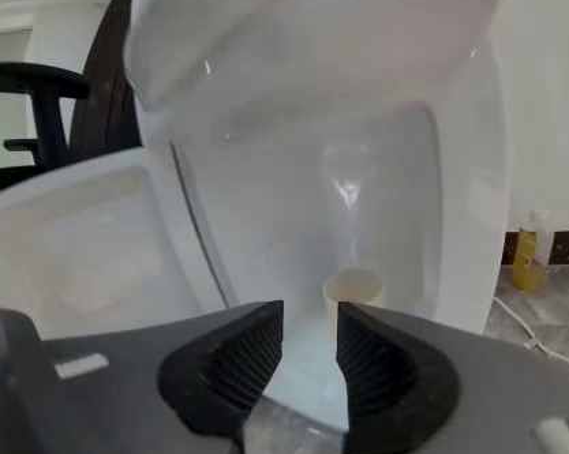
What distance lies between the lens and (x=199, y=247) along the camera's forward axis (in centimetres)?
25.1

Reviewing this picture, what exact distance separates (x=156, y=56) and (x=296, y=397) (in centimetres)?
57.6

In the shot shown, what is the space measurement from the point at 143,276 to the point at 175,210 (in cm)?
8.3

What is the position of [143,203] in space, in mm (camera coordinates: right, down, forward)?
(-154, -22, 208)

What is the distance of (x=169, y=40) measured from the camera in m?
0.149

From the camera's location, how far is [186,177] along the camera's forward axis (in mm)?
227

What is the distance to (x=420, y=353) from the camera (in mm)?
54

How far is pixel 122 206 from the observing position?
0.196 meters

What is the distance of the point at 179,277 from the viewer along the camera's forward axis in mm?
241

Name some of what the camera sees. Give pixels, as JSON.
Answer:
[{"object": "pale paper cup", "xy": [352, 289]}, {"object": "cable", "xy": [566, 359]}, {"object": "yellow bottle", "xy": [527, 248]}]

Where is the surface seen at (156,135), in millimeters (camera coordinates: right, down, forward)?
(-144, -96, 199)

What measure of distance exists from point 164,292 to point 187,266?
1.74 inches

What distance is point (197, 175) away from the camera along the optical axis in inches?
8.99

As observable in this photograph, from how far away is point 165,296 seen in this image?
0.239 metres
